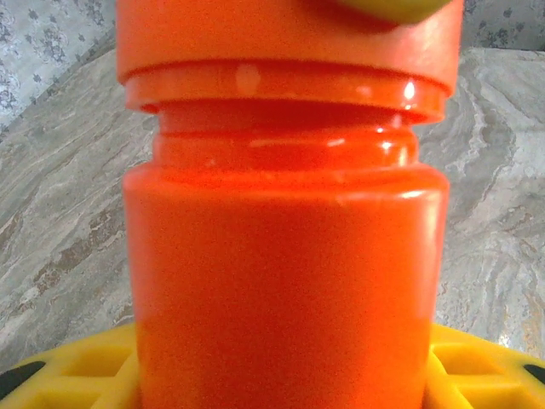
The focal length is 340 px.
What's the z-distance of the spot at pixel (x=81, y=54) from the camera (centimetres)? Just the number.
56.6
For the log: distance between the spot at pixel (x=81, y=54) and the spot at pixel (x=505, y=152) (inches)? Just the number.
25.6
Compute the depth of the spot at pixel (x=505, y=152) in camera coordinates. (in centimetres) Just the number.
36.2
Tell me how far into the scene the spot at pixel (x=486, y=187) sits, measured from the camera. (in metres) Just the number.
0.338
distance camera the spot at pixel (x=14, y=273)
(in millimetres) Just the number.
325
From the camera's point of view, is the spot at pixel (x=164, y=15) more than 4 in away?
No.
